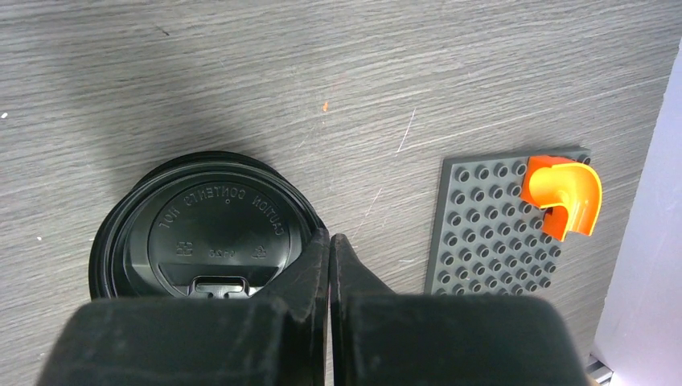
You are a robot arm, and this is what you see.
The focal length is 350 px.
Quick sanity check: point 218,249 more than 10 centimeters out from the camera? yes
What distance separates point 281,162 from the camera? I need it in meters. 0.19
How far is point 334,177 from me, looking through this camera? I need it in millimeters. 205
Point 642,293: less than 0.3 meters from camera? no
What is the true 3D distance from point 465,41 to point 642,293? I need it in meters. 0.39
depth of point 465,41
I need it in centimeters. 20
